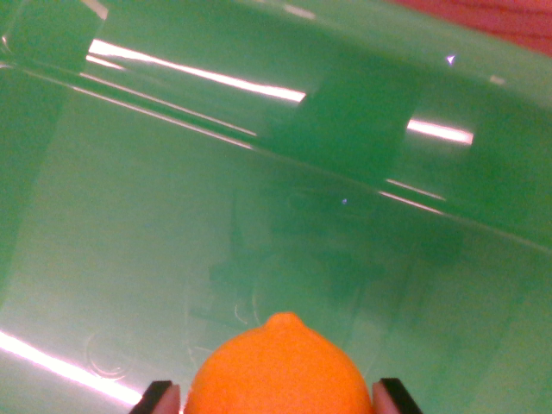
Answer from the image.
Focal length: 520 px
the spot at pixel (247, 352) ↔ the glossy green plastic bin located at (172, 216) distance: 127 millimeters
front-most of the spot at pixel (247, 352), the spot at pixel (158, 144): The spot at pixel (247, 352)
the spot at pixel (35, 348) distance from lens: 255 millimeters
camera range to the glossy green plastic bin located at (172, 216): 251 millimeters
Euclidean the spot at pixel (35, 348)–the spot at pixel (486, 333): 214 millimeters
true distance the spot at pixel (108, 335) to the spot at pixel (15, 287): 49 millimeters
